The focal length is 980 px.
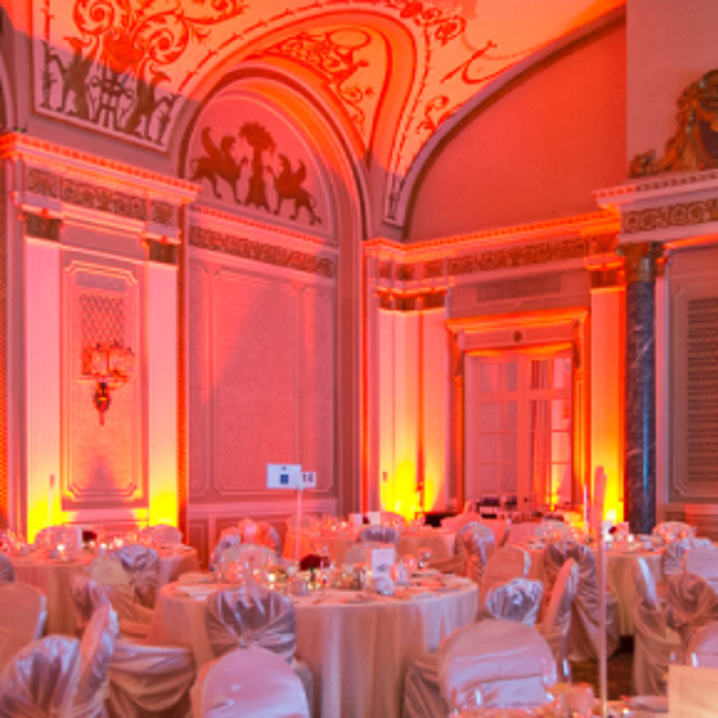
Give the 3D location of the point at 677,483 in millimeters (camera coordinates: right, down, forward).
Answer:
(3227, 1259, 9562)

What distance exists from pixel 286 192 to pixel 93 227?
3108 millimetres

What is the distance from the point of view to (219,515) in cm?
1077

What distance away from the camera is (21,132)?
8872 millimetres

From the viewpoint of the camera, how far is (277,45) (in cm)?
1111

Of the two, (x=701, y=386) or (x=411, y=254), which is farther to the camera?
(x=411, y=254)

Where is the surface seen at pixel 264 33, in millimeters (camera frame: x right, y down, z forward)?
(-912, -3264, 10580)

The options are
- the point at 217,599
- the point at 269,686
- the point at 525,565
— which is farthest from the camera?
the point at 525,565

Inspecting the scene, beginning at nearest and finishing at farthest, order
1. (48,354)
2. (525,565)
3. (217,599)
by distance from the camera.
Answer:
(217,599) → (525,565) → (48,354)

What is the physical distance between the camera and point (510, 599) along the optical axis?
4.53m

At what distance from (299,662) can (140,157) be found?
6.66m

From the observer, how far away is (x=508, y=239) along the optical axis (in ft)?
38.8

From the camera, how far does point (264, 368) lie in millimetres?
11533

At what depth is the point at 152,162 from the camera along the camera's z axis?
10.1 m

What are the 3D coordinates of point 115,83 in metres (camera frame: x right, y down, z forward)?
(-2.21, -2.50, 9.74)

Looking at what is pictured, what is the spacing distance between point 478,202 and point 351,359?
2508 mm

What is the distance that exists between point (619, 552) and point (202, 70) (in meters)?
6.43

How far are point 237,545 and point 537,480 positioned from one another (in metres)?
6.04

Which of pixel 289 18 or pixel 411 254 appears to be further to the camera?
pixel 411 254

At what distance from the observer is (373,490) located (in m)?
12.0

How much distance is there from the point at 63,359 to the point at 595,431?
211 inches

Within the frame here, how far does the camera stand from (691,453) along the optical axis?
9557mm

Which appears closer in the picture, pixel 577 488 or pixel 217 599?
pixel 217 599
